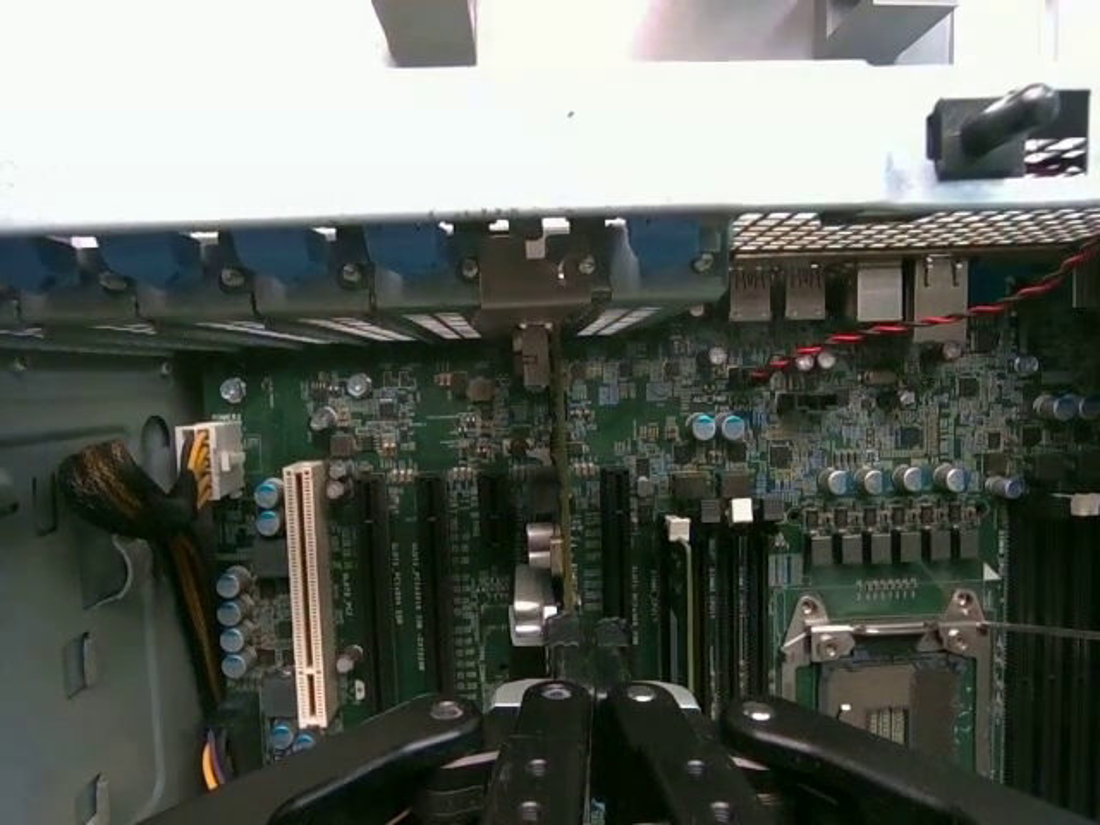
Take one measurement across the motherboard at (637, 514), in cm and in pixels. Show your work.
Physical size ≈ 27.2 cm
Opposite edges: (217, 504), (1007, 524)
Apparent size = √((1007 - 217)² + (524 - 504)²) = 790 px
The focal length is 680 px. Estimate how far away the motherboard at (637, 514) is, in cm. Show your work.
Depth = focal length × physical size / apparent size = 680 × 27.2 / 790 = 23.4 cm
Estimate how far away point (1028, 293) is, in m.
0.21
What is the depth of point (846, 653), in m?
0.23
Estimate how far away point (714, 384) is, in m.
0.23
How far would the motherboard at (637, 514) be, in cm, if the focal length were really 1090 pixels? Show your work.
Depth = focal length × physical size / apparent size = 1090 × 27.2 / 790 = 37.5 cm
